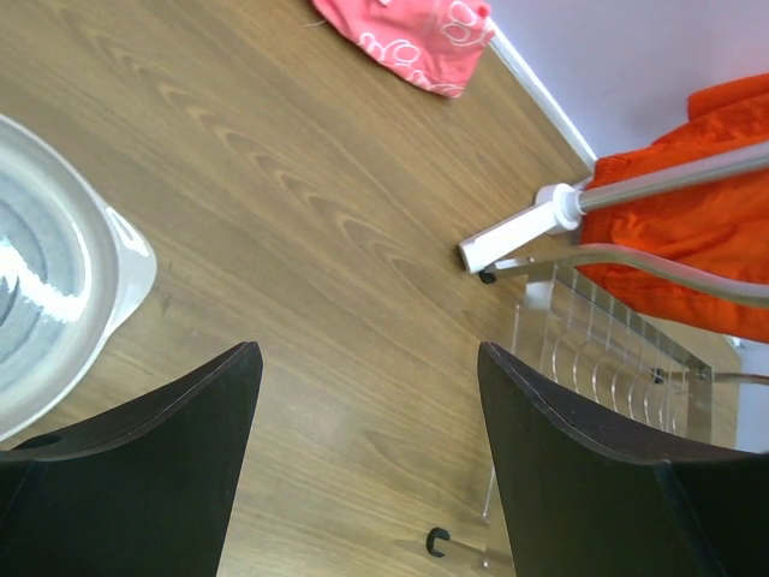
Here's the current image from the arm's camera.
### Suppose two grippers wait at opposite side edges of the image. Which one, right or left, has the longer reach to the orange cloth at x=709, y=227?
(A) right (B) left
(B) left

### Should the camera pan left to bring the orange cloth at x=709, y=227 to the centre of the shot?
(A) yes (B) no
(B) no

